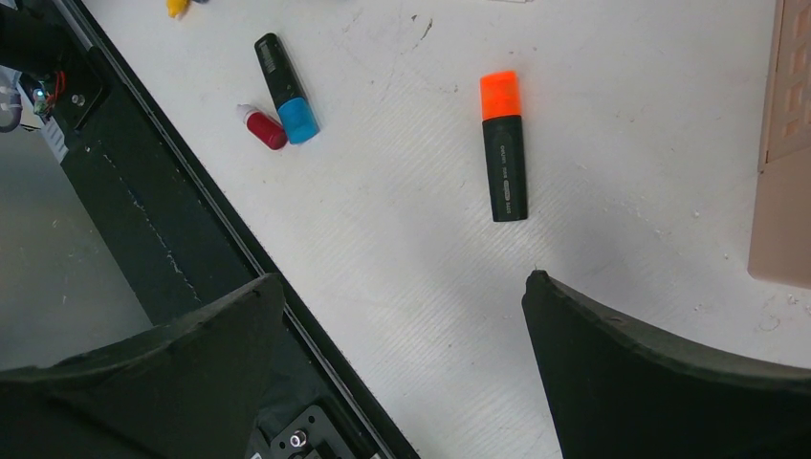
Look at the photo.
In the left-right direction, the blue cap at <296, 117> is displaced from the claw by 0.091 m left.
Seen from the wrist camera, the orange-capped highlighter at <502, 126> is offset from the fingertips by 0.068 m right.
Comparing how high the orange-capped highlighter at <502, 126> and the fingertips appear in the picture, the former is higher.
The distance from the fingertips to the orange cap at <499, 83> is 0.198 m.
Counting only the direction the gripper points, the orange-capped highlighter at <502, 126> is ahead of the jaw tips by 0.159 m.
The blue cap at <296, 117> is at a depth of 0.348 m.
